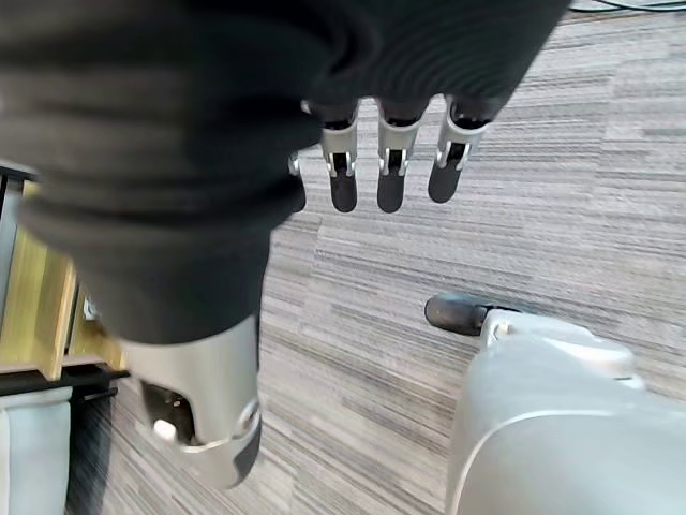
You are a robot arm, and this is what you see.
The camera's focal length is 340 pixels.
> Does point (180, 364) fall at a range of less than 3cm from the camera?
Nope
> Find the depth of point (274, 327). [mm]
Approximately 820mm.
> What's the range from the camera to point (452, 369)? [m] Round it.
About 0.61m.
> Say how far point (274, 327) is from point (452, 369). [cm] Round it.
About 41cm, straight-line.
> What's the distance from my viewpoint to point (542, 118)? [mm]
Around 583mm.
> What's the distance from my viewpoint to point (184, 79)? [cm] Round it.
I'd say 4cm.
